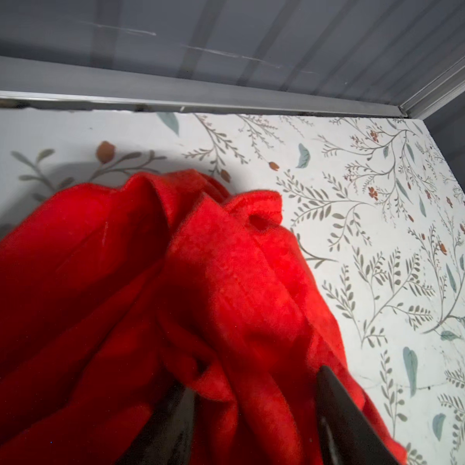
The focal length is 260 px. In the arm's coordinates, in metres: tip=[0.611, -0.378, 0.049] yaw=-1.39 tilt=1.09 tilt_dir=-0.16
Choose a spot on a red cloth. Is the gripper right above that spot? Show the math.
Red cloth: at (4, 364)
Spot straight below the gripper: (223, 385)
Gap right in the picture ≈ -0.073 m
Gap up in the picture ≈ 0.004 m
Picture right, in the arm's axes = (cos(yaw), sin(yaw)) = (cos(-1.39), sin(-1.39)) = (0.180, -0.984)
Picture up, in the arm's axes = (-sin(yaw), cos(yaw)) = (0.984, 0.180)
Move = gap right × picture right + gap up × picture up = -0.073 × (0.180, -0.984) + 0.004 × (0.984, 0.180) = (-0.009, 0.073) m
Target = tip + move = (0.611, -0.378) + (-0.009, 0.073) = (0.602, -0.305) m
Length of the move = √((-0.009)² + 0.073²) = 0.074 m
Lined up (within 0.02 m)? 0.074 ≥ 0.02, so no
